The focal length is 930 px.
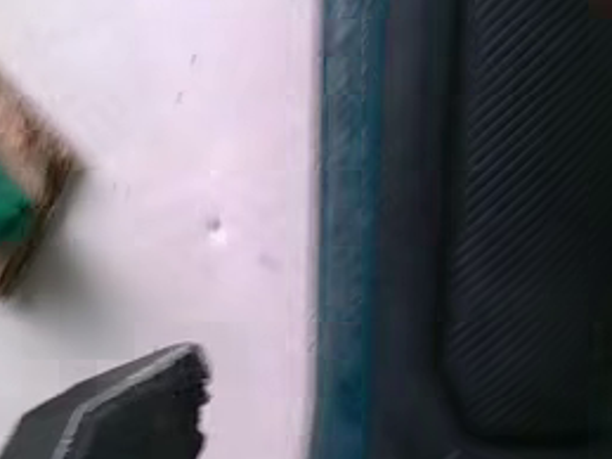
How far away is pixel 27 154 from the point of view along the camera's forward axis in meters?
0.129

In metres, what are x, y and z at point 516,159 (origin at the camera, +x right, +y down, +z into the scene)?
(0.019, -0.006, 0.083)

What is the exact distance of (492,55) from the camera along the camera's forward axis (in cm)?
8.2

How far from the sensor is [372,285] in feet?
0.300

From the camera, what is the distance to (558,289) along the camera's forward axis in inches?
3.34

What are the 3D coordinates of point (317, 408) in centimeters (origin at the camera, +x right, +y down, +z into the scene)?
(0.1, 1.9, 10.0)

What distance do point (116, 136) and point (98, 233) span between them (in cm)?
1.3

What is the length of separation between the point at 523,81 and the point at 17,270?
8.0 centimetres

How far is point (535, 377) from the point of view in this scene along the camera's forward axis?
87 millimetres

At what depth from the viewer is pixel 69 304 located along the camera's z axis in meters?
0.131

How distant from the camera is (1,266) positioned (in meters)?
0.133

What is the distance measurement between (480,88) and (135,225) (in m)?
0.059

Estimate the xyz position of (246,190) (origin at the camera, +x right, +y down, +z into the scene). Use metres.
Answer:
(-0.007, -0.005, 0.120)

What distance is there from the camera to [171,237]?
125 millimetres

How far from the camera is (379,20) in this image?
0.283 ft
